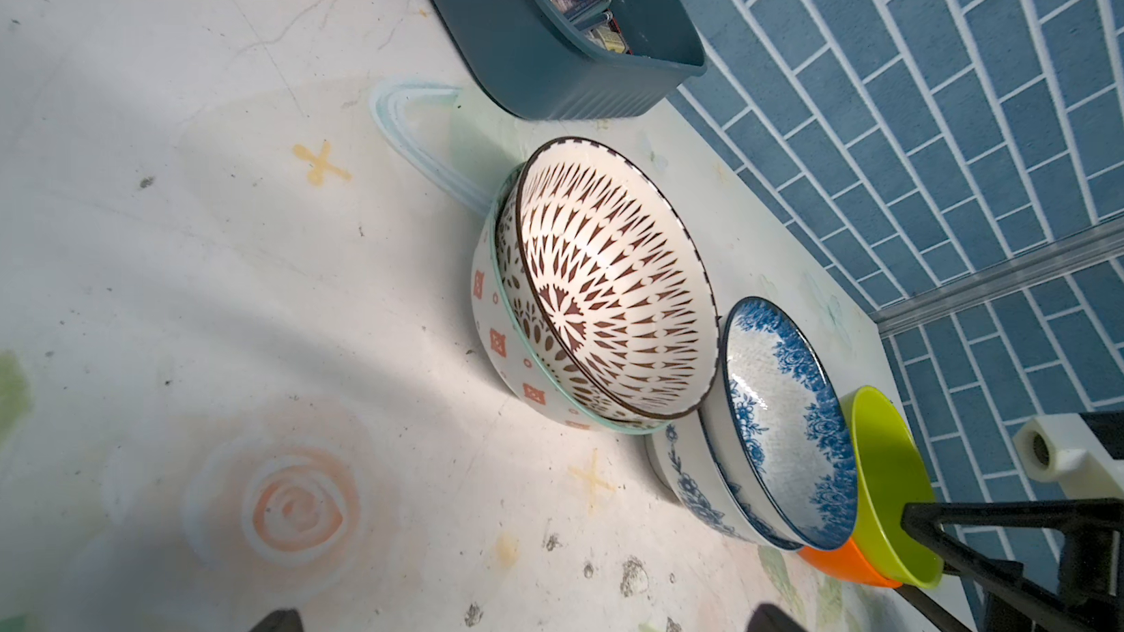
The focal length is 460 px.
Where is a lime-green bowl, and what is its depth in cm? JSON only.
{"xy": [893, 474], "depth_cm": 31.3}
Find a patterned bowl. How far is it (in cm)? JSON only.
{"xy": [607, 281], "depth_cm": 24.2}
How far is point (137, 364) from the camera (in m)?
0.134
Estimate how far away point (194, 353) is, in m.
0.144
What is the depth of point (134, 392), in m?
0.132
